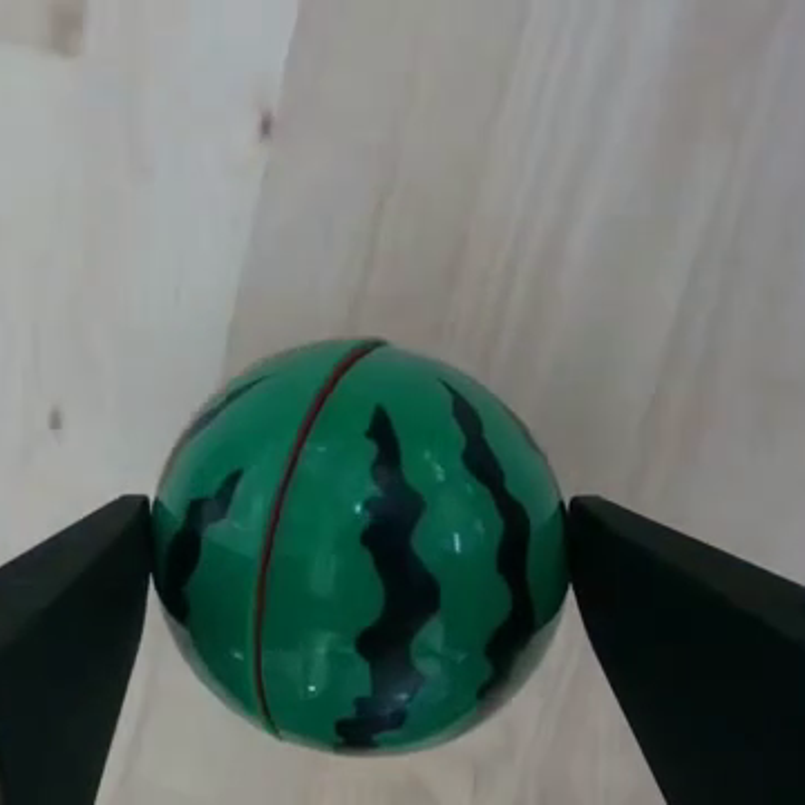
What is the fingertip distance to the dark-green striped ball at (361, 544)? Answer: Distance from the claw tips to the dark-green striped ball at (361, 544) is estimated at 2.2 cm.
